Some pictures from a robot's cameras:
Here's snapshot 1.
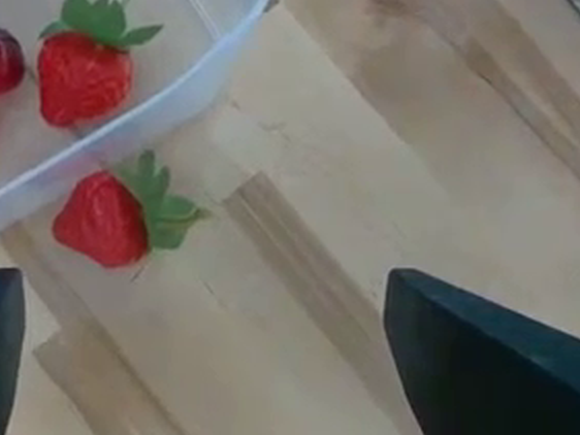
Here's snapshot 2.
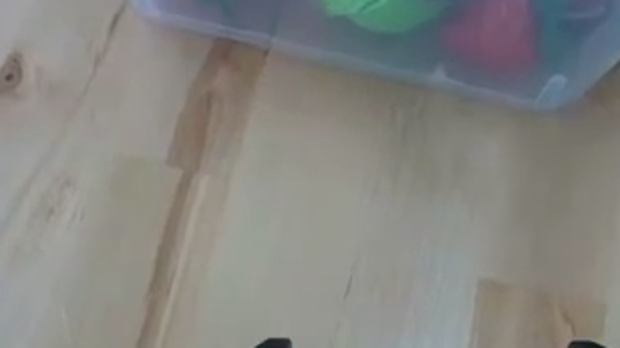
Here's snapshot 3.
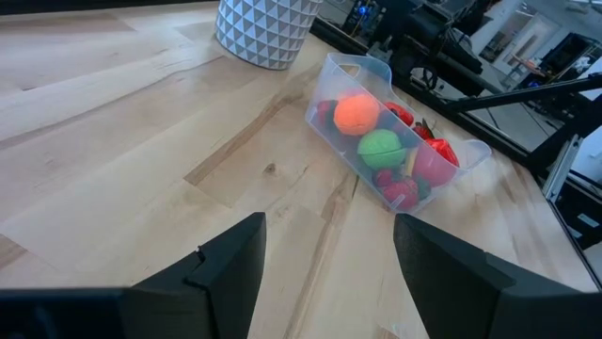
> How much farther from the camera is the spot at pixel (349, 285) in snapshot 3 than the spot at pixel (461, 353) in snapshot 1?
0.103 m
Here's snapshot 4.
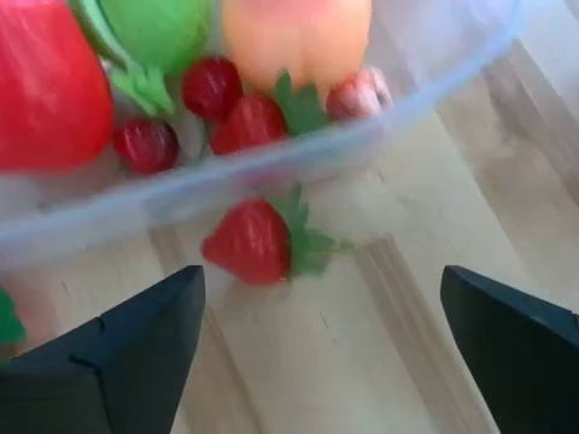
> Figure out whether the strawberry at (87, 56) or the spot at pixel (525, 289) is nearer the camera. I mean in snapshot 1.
the strawberry at (87, 56)
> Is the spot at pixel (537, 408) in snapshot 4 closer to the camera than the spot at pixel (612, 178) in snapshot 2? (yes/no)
yes
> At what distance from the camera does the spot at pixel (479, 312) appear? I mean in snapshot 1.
~0.095 m
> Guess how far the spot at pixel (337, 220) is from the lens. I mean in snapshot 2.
~0.218 m
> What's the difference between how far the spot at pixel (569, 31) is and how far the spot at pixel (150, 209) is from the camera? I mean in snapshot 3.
~2.924 m
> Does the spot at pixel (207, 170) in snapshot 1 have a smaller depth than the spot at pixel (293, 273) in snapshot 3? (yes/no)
no
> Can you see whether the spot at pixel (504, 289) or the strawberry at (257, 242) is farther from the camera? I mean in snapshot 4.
the strawberry at (257, 242)
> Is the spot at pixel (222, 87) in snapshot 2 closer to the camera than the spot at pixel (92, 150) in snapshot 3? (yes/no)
no
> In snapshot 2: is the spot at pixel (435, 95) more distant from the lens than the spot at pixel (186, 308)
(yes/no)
yes
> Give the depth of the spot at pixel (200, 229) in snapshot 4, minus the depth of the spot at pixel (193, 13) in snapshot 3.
-0.187 m
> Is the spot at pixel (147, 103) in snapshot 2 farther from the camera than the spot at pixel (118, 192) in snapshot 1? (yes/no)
yes
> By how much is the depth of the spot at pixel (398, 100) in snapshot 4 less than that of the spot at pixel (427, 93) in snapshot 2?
0.066 m
